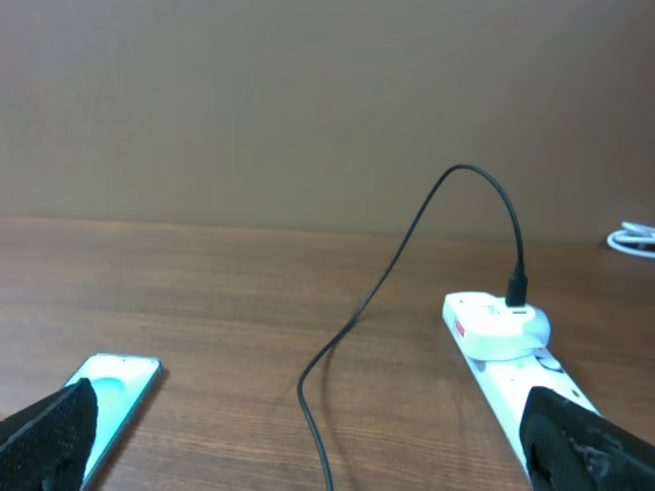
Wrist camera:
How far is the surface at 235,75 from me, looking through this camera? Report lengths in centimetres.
around 56.6 centimetres
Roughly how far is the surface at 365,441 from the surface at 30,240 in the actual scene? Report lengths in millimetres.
around 553 millimetres
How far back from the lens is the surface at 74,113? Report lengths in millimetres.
around 608 millimetres
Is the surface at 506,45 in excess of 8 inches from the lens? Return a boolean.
true
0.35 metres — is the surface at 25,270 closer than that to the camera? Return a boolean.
false
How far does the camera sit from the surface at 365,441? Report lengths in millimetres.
around 314 millimetres
